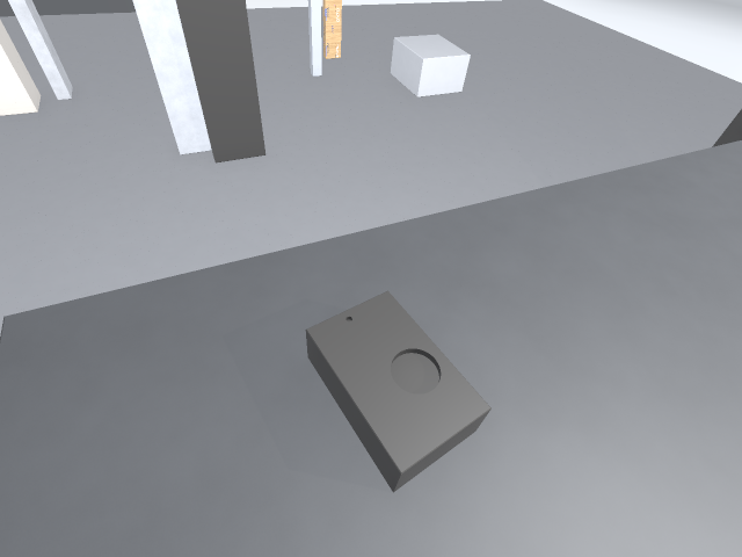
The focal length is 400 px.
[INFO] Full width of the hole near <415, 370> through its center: 3.0 cm
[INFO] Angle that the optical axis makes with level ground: 47°
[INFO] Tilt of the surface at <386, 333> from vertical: 90°
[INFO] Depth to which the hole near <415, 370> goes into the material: 0.5 cm
